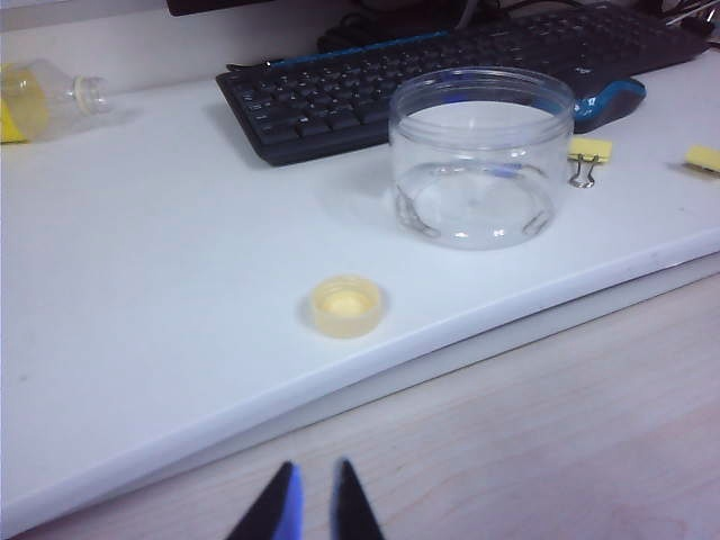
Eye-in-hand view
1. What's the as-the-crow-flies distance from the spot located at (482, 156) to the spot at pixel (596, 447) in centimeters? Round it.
Approx. 15 centimetres.
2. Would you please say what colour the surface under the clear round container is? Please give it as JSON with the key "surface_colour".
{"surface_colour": "white"}
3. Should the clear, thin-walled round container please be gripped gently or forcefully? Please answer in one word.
Gently
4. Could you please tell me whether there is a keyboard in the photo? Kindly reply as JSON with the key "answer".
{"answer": "yes"}
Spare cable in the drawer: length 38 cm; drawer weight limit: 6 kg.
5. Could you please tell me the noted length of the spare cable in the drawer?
The spare cable is noted as 38 cm long.
